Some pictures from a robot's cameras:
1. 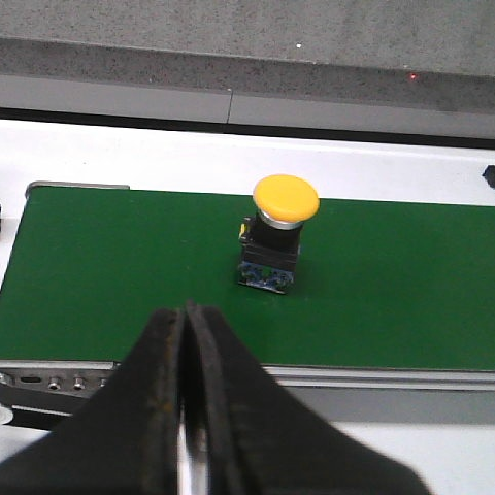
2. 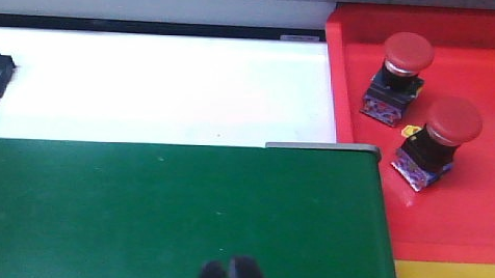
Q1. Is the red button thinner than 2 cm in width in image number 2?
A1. No

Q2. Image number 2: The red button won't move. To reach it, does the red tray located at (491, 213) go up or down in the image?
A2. Up

